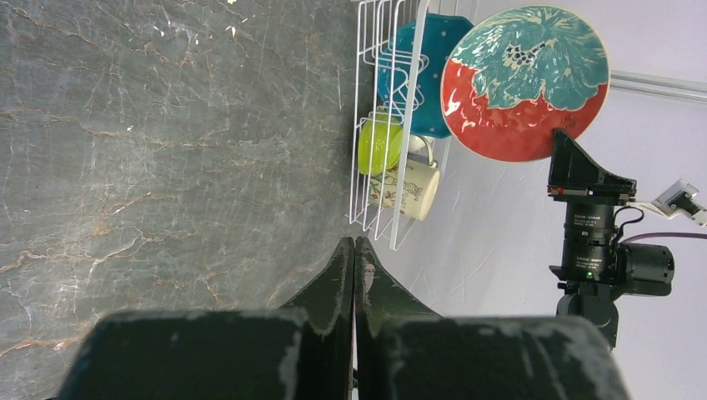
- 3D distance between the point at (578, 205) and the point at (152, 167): 49.9 cm
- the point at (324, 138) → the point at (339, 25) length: 15.3 cm
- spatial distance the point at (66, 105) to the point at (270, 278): 33.9 cm
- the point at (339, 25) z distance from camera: 47.4 cm
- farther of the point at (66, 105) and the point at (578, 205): the point at (578, 205)
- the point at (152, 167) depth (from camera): 29.1 cm
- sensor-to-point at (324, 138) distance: 53.0 cm
